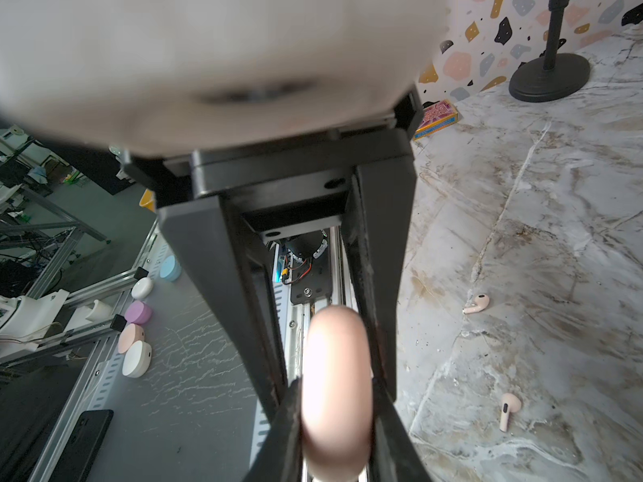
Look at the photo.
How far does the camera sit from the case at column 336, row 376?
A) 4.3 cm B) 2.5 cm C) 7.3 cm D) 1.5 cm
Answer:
C) 7.3 cm
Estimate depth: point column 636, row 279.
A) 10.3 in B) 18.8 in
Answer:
A) 10.3 in
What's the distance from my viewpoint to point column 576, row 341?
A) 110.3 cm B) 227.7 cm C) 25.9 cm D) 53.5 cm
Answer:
C) 25.9 cm
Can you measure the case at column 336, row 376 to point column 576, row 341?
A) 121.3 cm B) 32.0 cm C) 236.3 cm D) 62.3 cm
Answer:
B) 32.0 cm
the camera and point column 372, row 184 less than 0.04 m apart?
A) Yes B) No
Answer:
B) No
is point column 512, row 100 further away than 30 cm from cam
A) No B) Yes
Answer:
B) Yes
